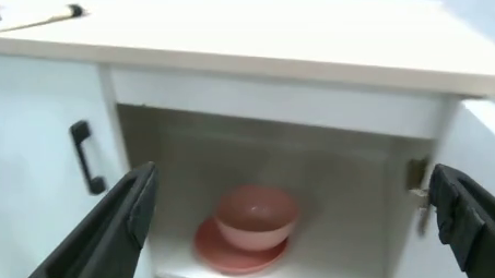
(1) From which side should air be blown at the handle to move it toward the photo's middle, right or left?
Solution: Left
(2) Which side of the handle would you tap to send it toward the middle of the picture, right or left?
Solution: Left
